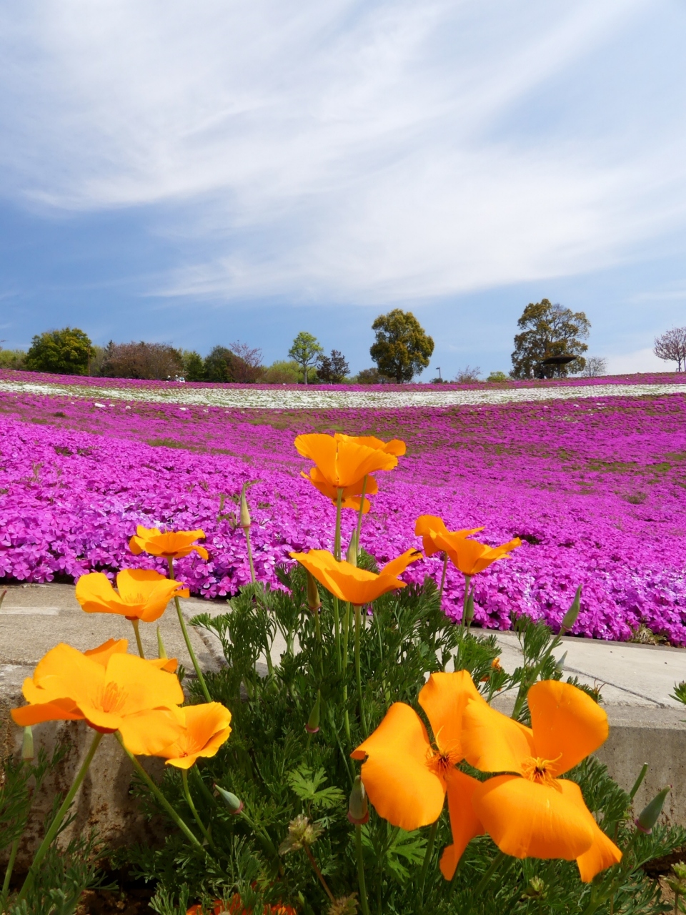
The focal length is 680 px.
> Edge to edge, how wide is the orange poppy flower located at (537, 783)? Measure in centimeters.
I'd put it at 7.5 centimeters.
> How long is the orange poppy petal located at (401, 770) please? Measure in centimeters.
It's 4.7 centimeters long.
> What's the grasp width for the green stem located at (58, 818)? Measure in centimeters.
I'd estimate 0.3 centimeters.
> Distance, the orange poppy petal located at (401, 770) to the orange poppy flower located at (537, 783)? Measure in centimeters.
It's about 5.4 centimeters.
